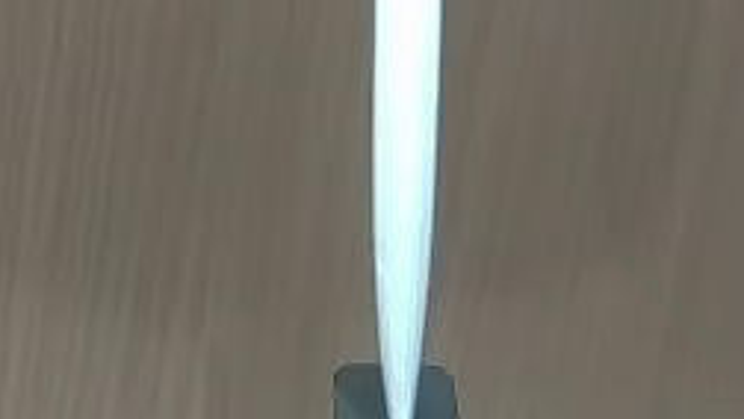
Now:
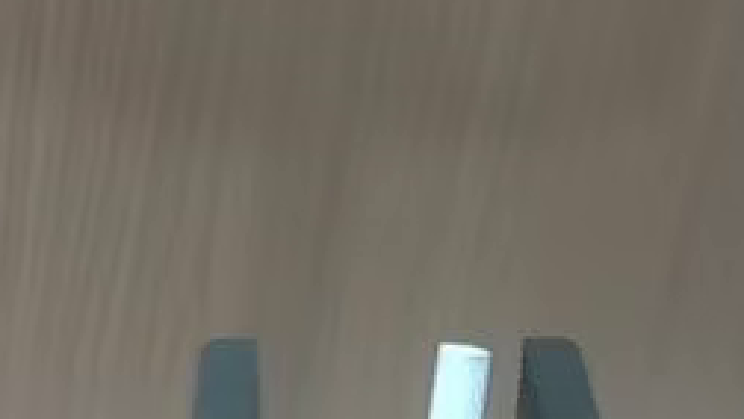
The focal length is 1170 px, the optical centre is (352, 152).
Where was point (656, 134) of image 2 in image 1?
[634, 277]
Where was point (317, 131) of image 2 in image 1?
[291, 307]
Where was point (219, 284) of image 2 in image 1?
out of view
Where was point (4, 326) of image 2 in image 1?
out of view
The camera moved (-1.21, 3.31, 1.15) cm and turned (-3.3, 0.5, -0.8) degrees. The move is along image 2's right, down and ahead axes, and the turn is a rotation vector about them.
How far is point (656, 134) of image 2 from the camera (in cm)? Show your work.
In image 1: (634, 277)
Lens distortion: small
Without the rotation = (634, 277) rotated by (3.3, -0.5, 0.8) degrees = (621, 213)
Shift in y = 213 - 134 = 79 px
Pixels from centre = 213 - 152 = 61 px
Depth = (focal length * move down - pixels from centre * move ahead) / shift = (1170 * 3.31 - 61 * 1.15) / 79 = (3872.7 - 70.15) / 79 = 3802.55 / 79 = 48.1 cm
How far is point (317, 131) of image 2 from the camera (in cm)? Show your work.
In image 1: (291, 307)
Lens distortion: small
Without the rotation = (291, 307) rotated by (3.3, -0.5, 0.8) degrees = (279, 238)
Shift in y = 238 - 131 = 107 px
Pixels from centre = 238 - 152 = 86 px
Depth = (focal length * move down - pixels from centre * move ahead) / shift = (1170 * 3.31 - 86 * 1.15) / 107 = (3872.7 - 98.9) / 107 = 3773.8 / 107 = 35.3 cm
